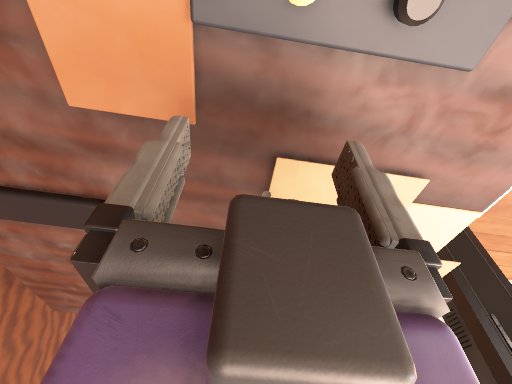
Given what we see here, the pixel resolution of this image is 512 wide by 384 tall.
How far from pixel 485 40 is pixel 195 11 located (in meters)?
0.17

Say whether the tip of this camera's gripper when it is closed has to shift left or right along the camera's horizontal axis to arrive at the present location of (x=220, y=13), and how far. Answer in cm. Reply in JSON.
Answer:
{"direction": "left", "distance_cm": 2.7}

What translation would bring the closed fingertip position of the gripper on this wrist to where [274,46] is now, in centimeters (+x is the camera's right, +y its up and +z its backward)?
(0.6, 6.7, -0.4)

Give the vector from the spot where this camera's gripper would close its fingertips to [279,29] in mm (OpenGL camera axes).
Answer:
(8, 68, 11)

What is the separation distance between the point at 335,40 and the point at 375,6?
25mm

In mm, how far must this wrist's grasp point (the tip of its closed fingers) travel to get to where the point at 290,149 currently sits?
62

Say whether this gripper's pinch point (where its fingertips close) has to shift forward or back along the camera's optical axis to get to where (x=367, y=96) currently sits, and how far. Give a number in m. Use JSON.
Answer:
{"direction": "forward", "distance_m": 0.023}

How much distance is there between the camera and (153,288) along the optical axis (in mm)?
62

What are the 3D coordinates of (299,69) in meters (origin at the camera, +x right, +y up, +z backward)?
(0.030, 0.084, -0.169)

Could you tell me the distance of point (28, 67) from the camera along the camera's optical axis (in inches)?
6.97

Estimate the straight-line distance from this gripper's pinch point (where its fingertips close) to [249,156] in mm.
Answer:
65

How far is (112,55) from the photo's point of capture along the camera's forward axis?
0.17 metres

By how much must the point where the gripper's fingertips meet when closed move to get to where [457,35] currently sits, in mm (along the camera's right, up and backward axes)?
(111, 63, 13)

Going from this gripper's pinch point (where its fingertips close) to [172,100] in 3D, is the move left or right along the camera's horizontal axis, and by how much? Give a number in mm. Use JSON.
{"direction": "left", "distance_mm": 69}

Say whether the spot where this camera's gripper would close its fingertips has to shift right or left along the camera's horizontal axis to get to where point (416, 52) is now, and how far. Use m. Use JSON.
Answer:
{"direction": "right", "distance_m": 0.092}

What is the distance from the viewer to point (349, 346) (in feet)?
0.12

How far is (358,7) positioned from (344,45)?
19 mm

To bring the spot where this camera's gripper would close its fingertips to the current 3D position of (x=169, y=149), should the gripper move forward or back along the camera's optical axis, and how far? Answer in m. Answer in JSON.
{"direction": "back", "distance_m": 0.038}

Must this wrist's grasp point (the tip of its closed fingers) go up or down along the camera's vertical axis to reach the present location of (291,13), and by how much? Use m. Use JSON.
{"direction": "up", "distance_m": 0.074}

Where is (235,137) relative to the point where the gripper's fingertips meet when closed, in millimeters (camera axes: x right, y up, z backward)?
(-24, 18, -52)
